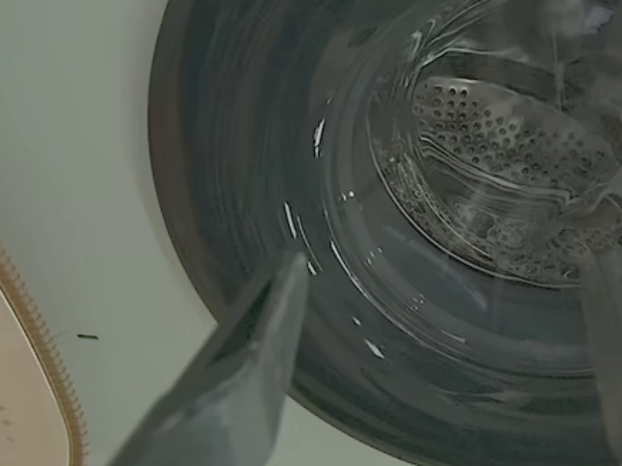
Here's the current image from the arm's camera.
Q: Can you measure the surface at (x=314, y=342) to the surface at (x=179, y=230)?
A: 11.9 centimeters
Q: Does the surface at (x=179, y=230) lie beyond 110 centimeters of the camera?
A: no
Q: Camera-to-surface at (x=430, y=32) range?
A: 38.9 centimeters
Q: How much distance separates the camera from the surface at (x=328, y=127)?
A: 42.5 centimeters
Q: What's the depth of the surface at (x=314, y=342) in this frame?
A: 48.5 centimeters
Q: what's the real distance the surface at (x=448, y=121) to the surface at (x=430, y=32)
A: 7.1 centimeters
